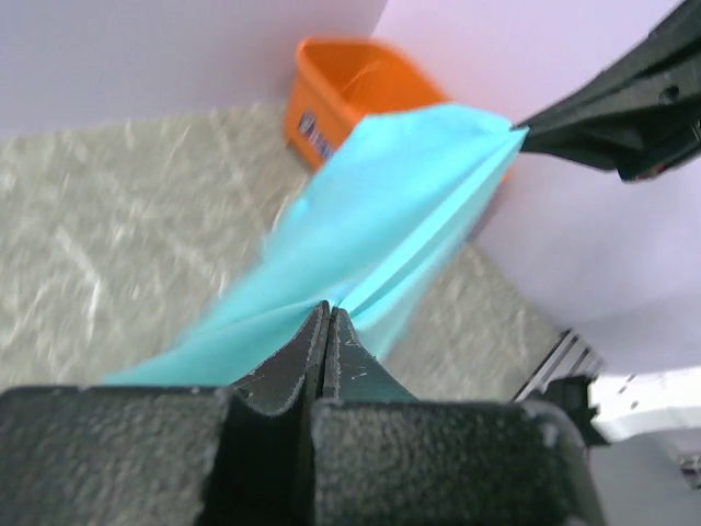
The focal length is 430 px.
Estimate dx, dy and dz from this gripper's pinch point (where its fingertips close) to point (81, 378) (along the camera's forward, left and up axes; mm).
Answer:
(298, 276, -101)

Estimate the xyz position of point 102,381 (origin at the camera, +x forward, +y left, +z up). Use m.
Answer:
(0.451, 0.262, -0.123)

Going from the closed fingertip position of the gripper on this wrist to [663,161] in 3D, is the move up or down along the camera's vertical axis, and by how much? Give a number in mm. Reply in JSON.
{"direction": "up", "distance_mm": 80}

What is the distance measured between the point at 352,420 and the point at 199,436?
1.2 centimetres

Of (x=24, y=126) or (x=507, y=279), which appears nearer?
(x=24, y=126)

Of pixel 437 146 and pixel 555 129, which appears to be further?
pixel 437 146

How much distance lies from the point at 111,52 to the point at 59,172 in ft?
0.58

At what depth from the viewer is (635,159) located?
262 millimetres

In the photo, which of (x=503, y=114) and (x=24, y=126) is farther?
(x=503, y=114)

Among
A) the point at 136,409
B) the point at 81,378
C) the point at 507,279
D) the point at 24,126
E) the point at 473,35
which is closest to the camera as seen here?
the point at 136,409

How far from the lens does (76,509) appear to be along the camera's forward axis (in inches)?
1.13

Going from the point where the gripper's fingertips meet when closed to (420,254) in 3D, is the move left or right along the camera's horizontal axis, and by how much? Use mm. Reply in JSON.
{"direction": "right", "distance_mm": 37}

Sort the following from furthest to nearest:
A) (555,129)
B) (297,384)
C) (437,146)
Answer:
(437,146)
(555,129)
(297,384)

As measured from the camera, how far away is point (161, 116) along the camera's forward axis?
2.337 ft

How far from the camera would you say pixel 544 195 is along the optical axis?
2.533 ft

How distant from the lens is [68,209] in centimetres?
54.9

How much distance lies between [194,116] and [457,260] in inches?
21.27

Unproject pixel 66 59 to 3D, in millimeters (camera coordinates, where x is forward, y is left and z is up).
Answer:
(549, 366, 267)

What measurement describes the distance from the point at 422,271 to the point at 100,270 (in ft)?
1.54

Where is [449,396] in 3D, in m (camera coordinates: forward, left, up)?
(0.627, -0.148, -0.191)

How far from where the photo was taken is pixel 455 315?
727 millimetres

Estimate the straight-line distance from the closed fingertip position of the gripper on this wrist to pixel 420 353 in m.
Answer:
0.53

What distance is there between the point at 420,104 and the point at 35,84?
62.6cm

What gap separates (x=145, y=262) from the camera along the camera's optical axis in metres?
0.55

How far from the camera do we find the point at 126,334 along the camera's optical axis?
0.49 metres

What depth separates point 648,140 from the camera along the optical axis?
249 mm

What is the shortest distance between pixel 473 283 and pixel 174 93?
612 millimetres
